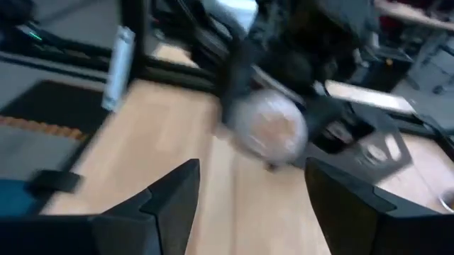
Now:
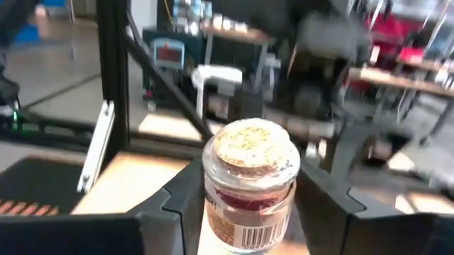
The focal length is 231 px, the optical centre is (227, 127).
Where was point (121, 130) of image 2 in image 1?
[138, 56]
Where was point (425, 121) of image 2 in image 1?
[448, 68]
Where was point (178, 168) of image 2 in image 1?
[192, 97]
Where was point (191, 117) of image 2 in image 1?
[206, 48]
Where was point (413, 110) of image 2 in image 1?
[439, 56]
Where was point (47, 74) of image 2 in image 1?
out of view
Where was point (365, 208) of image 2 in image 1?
on the gripper
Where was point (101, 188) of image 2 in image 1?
[125, 112]
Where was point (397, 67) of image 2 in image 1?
[433, 5]
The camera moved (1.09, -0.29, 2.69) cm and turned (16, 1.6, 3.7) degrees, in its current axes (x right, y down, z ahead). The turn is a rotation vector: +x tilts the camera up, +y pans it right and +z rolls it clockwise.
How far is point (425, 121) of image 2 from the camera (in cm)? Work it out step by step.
In image 1: (448, 68)
Lens distortion: small
With the camera's turn undone = (448, 68) rotated by (-16, -1.6, -3.7) degrees = (426, 121)
Parallax in x = 426 - 425 = 1 px, too small to triangulate
Estimated depth: about 333.2 cm
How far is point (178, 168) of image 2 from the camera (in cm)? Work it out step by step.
In image 1: (192, 97)
Lens distortion: small
With the camera's turn undone = (192, 97) rotated by (-16, -1.6, -3.7) degrees = (185, 164)
Parallax in x = 185 - 178 = 7 px, too small to triangulate
Estimated depth: about 45.6 cm
